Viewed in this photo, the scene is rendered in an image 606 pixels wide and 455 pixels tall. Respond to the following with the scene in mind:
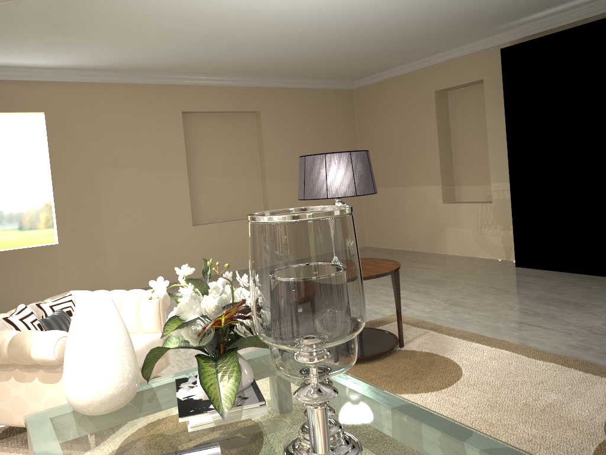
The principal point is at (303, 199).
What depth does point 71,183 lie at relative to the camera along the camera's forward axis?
5.42 meters

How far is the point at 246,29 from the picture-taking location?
14.8 feet

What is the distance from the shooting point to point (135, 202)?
5772 mm

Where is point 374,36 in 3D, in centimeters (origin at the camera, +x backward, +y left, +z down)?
(-508, -69, -158)

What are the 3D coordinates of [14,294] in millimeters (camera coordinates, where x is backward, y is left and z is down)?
(-5130, 2824, 932)

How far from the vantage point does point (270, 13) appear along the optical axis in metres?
4.11

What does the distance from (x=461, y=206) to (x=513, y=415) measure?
13.3ft

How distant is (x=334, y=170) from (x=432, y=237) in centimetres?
387

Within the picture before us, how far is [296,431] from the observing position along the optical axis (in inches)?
226

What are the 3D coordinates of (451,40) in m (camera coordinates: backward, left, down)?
(-5.52, -1.57, -1.67)

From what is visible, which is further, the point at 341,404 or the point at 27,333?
the point at 341,404

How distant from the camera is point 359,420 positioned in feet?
17.3

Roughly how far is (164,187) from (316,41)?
92.8 inches

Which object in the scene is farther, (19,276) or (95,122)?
(95,122)

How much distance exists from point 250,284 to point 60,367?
130 cm

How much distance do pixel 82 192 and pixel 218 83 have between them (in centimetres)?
202

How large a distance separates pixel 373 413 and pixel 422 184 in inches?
108

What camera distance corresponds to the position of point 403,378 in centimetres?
264

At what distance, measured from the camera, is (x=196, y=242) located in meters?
6.14

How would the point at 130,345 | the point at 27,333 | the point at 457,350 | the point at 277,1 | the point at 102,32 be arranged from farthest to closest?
the point at 102,32
the point at 277,1
the point at 457,350
the point at 27,333
the point at 130,345

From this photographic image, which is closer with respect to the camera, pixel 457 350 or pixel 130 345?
pixel 130 345

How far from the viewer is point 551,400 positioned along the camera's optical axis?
2.26m

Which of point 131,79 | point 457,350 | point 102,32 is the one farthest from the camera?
point 131,79
